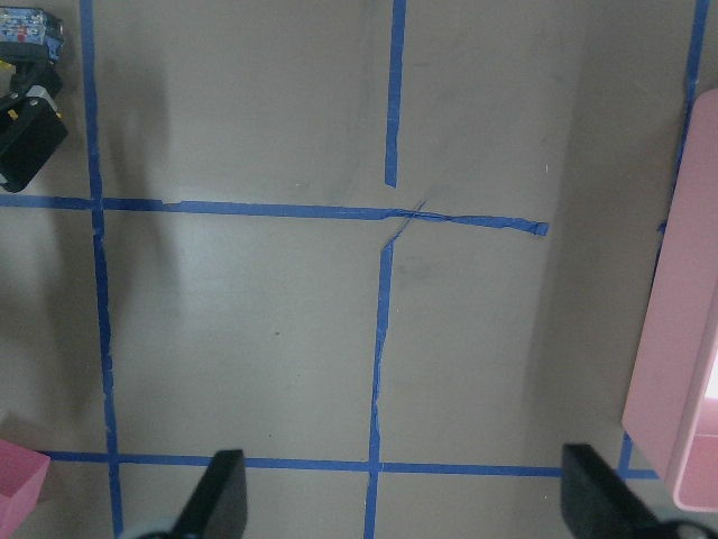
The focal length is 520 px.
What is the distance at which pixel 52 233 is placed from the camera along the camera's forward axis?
0.43 metres

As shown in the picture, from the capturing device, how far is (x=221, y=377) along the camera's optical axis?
0.46 m

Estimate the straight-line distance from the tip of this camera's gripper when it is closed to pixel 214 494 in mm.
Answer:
61

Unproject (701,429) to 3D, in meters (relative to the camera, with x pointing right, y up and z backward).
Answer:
(0.313, -0.145, -0.476)

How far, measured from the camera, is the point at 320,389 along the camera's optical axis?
0.47 metres

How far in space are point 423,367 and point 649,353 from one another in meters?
0.19

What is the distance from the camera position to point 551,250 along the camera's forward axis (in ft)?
1.44

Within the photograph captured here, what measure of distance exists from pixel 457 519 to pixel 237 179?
37.4cm

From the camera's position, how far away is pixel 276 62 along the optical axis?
1.331 ft

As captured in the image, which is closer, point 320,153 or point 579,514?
point 579,514

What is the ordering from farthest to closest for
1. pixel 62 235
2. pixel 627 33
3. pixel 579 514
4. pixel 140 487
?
pixel 140 487 > pixel 62 235 > pixel 627 33 > pixel 579 514

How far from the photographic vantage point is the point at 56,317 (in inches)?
17.74

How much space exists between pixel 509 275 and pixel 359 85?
0.20 meters

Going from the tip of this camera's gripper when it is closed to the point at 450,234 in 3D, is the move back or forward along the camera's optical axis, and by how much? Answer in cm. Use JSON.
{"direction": "forward", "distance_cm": 27.6}

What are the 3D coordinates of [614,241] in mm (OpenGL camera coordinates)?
(214, 25, -439)

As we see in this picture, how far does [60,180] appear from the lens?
1.394 feet

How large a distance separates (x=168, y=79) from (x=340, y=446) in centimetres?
34.6

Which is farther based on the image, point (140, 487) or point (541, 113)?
point (140, 487)

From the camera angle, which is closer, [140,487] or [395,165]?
[395,165]

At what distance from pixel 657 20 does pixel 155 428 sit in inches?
21.31

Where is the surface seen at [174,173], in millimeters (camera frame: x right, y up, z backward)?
(-151, 80, -424)

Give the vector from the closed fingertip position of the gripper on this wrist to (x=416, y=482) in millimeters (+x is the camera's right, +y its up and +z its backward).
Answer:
(41, -140, -327)

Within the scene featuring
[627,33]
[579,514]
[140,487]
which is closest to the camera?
[579,514]

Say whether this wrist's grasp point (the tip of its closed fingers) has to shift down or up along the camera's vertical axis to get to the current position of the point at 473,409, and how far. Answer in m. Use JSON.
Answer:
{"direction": "down", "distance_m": 0.067}

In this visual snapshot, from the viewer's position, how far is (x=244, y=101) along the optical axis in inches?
16.22

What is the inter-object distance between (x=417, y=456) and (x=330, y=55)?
0.36m

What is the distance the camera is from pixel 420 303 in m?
0.45
